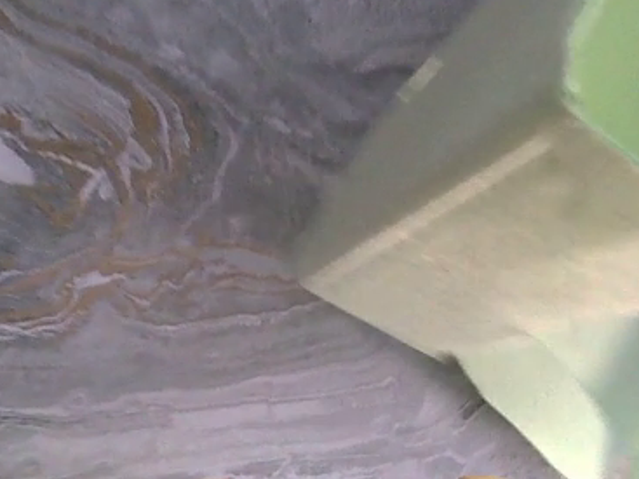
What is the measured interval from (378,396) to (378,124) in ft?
0.26

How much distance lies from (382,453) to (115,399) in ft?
0.23

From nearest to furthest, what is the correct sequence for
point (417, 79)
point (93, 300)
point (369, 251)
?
1. point (369, 251)
2. point (93, 300)
3. point (417, 79)

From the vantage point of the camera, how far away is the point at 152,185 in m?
0.17

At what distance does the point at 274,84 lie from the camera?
19.4 cm

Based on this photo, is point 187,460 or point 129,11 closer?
point 187,460

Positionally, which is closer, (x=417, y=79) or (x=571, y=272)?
(x=571, y=272)

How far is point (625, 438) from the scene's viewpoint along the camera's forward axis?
22.1cm

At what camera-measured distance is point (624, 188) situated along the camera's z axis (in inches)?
3.26

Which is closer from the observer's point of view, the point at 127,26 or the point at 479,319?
the point at 479,319

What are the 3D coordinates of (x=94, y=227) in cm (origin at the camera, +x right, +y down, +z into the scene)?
(-5.3, -0.3, 16.2)

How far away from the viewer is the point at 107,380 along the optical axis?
15.4 centimetres

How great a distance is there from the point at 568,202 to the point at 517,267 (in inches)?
1.06

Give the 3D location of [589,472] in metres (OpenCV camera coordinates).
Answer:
(0.084, 0.073, 0.208)

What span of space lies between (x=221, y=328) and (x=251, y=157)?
47mm

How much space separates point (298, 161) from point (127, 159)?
47 millimetres

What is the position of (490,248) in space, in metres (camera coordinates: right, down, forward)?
(0.028, 0.001, 0.112)

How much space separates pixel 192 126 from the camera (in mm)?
179

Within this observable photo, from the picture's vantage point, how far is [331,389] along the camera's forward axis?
0.18 m

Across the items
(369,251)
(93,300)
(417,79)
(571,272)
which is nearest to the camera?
(571,272)

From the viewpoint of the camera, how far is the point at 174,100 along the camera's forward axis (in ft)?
0.59

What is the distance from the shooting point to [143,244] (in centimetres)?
16.6

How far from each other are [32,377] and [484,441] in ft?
0.41
